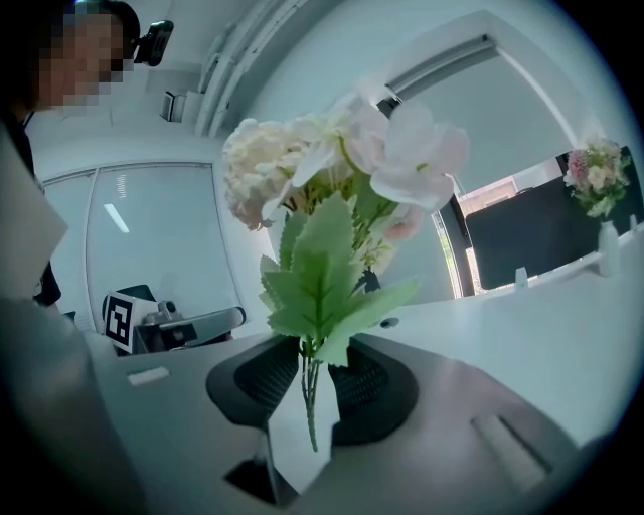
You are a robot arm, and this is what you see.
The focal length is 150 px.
1. depth check: the spot at <432, 278> vs the spot at <215, 152>, which is farther
spot at <215, 152>
2. Quick check: how far is the spot at <215, 204> from the spot at <426, 313>? Answer in cm. Digits only.
161.7
3. Taking depth into account, what's the distance between the spot at <248, 264> and the spot at <432, 278>? Answer in cm. Digits only.
128.4
4. From this vantage point, how far off is the spot at <215, 204>? Answer in cm. Digits only.
117.0
